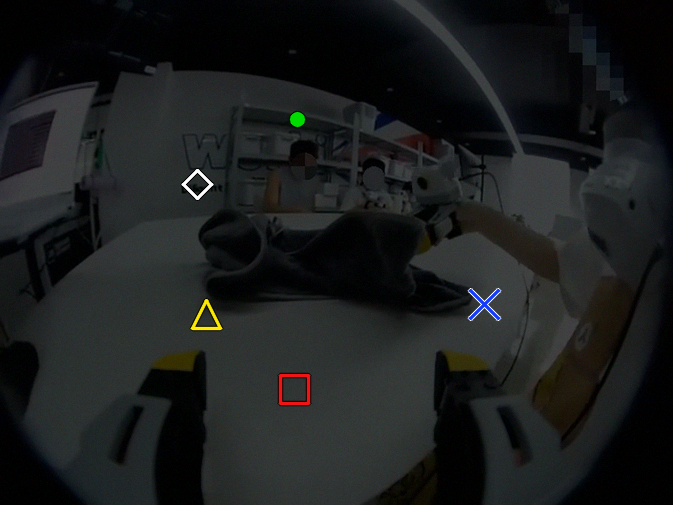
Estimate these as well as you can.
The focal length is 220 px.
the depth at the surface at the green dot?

Approximately 227.1 centimetres.

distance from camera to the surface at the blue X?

Approximately 27.1 centimetres.

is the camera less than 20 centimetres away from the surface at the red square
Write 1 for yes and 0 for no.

1

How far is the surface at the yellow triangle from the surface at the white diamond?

Approximately 255.0 centimetres.

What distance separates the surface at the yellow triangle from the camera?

Approximately 21.1 centimetres.

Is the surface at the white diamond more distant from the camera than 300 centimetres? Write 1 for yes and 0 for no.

0

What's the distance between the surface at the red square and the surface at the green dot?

Approximately 275.0 centimetres.

